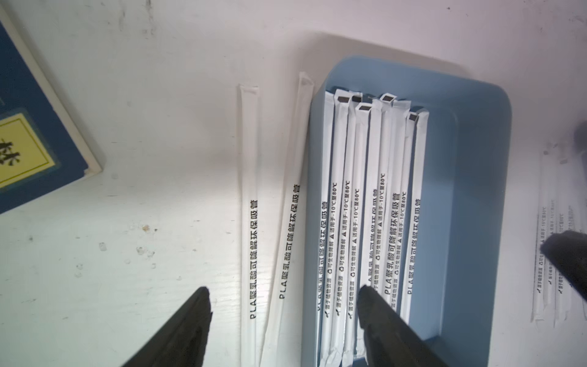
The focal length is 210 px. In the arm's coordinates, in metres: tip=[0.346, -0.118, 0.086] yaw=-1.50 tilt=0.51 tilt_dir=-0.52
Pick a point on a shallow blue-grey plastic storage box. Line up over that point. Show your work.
Shallow blue-grey plastic storage box: pixel (469, 123)
Spot straight below the gripper: (263, 241)
Gap right in the image ≈ 0.211 m
Gap up in the image ≈ 0.098 m
Image right, in the arm's axes = (cos(yaw), sin(yaw)) = (cos(-1.50), sin(-1.50)) = (0.071, -0.997)
Image up, in the arm's axes = (-sin(yaw), cos(yaw)) = (0.997, 0.071)
Move = gap right × image right + gap up × image up = 0.211 × (0.071, -0.997) + 0.098 × (0.997, 0.071) = (0.113, -0.203) m
New position = tip + move = (0.346, -0.118) + (0.113, -0.203) = (0.459, -0.321) m
Distance to move = √(0.113² + (-0.203)²) = 0.232 m
Lined up to begin with (within 0.02 m)? 0.232 ≥ 0.02, so no
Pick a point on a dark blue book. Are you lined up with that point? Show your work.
Dark blue book: pixel (49, 144)
Spot straight below the gripper: (263, 241)
Gap right in the image ≈ -0.124 m
Gap up in the image ≈ 0.069 m
Image right, in the arm's axes = (cos(yaw), sin(yaw)) = (cos(-1.50), sin(-1.50)) = (0.071, -0.997)
Image up, in the arm's axes = (-sin(yaw), cos(yaw)) = (0.997, 0.071)
Move = gap right × image right + gap up × image up = -0.124 × (0.071, -0.997) + 0.069 × (0.997, 0.071) = (0.060, 0.129) m
New position = tip + move = (0.346, -0.118) + (0.060, 0.129) = (0.406, 0.011) m
Distance to move = √(0.060² + 0.129²) = 0.142 m
Lined up (within 0.02 m)? 0.142 ≥ 0.02, so no
